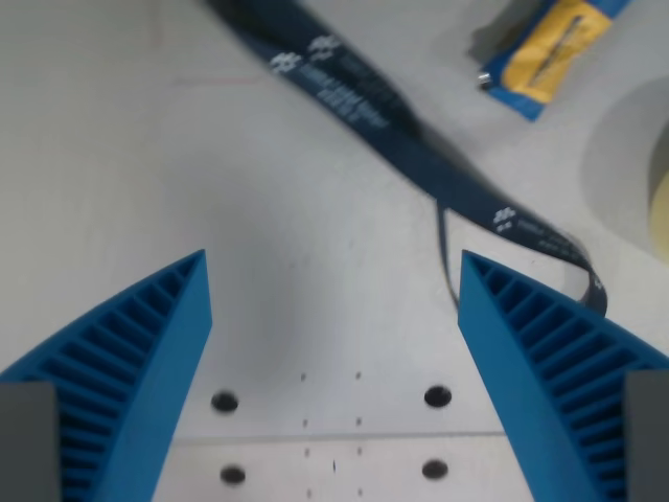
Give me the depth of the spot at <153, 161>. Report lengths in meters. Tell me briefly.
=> Close to 0.350 m.
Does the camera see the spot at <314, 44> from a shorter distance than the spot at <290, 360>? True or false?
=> true
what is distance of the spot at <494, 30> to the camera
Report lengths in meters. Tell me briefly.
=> About 0.325 m.
